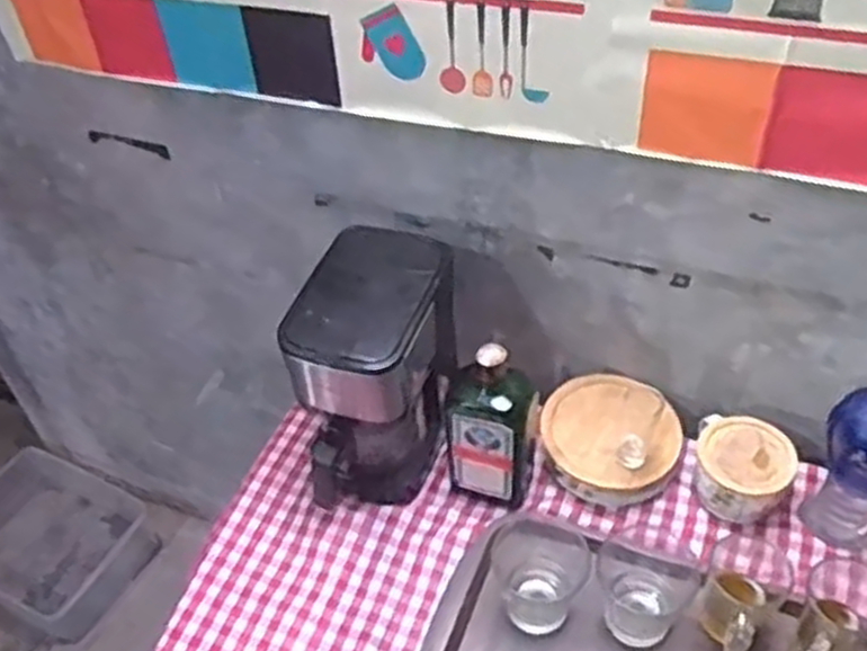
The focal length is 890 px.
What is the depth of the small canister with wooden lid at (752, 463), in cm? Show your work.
Endpoints: (745, 416), (745, 524)
Actual size ~ 11.8 cm
Size in the image = 524 - 416 = 108 px
Distance = focal length * actual size / size in the image = 890 * 11.8 / 108 = 97.2 cm
